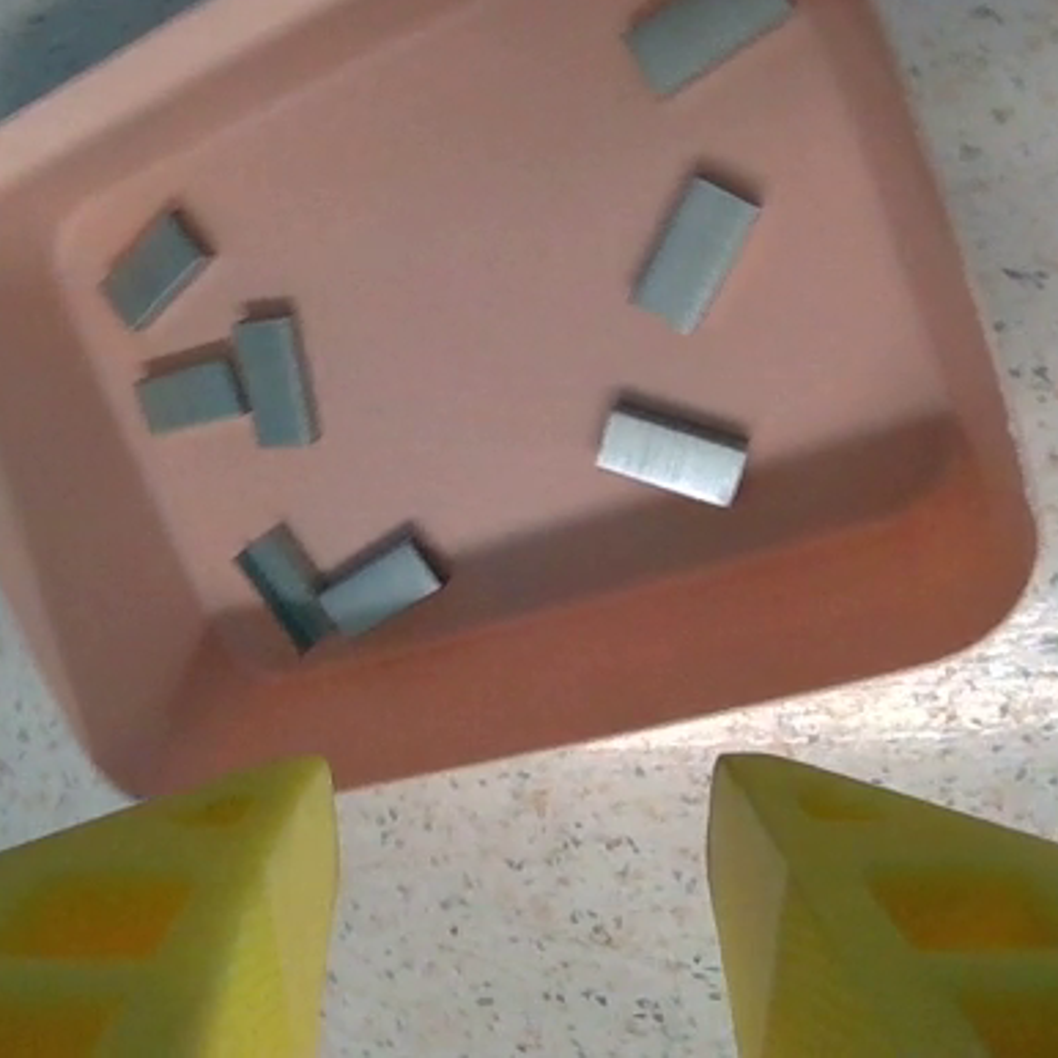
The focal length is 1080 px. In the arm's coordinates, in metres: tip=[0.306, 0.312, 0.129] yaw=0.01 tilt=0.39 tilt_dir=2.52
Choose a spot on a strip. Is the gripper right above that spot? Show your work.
Strip: pixel (681, 456)
Going straight down, the gripper lands at: (715, 464)
Offset right in the picture ≈ -0.006 m
Offset up in the picture ≈ 0.001 m
Picture right, in the arm's axes = (cos(yaw), sin(yaw)) = (cos(0.01), sin(0.01)) = (1.000, 0.010)
Picture up, in the arm's axes = (-sin(yaw), cos(yaw)) = (-0.010, 1.000)
Move = offset right × picture right + offset up × picture up = -0.006 × (1.000, 0.010) + 0.001 × (-0.010, 1.000) = (-0.006, 0.001) m
Goal = tip + move = (0.306, 0.312) + (-0.006, 0.001) = (0.300, 0.313) m
Distance to move = √((-0.006)² + 0.001²) = 0.006 m
Lined up (within 0.02 m)? 0.006 < 0.02, so yes
